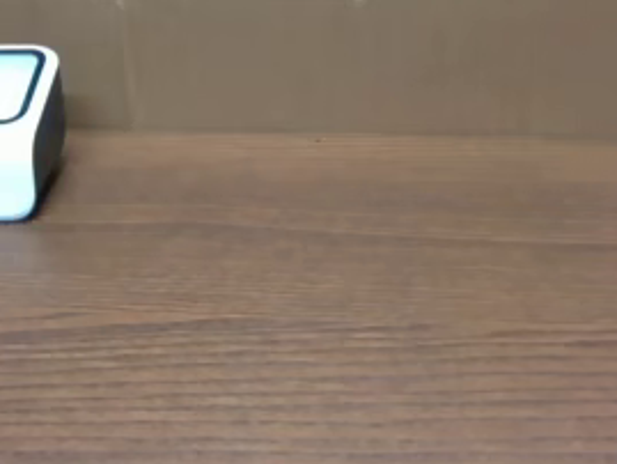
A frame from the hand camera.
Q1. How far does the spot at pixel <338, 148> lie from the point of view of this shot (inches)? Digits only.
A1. 23.9

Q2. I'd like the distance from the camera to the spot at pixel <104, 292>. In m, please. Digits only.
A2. 0.433

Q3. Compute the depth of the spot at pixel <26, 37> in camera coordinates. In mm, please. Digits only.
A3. 608

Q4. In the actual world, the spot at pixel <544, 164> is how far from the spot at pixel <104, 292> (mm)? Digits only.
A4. 349

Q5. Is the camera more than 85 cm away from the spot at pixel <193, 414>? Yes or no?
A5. No

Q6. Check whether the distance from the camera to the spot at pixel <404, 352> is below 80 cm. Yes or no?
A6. Yes

